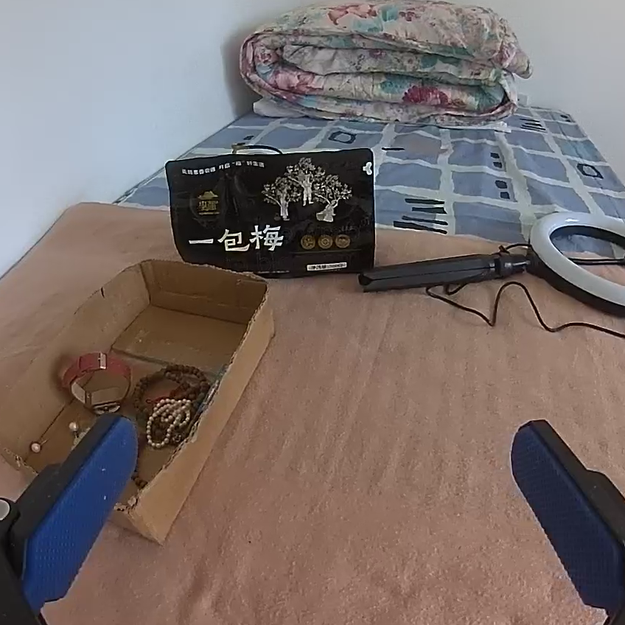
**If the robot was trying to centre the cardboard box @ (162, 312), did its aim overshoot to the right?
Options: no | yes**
yes

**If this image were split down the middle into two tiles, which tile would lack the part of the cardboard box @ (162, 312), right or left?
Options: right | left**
right

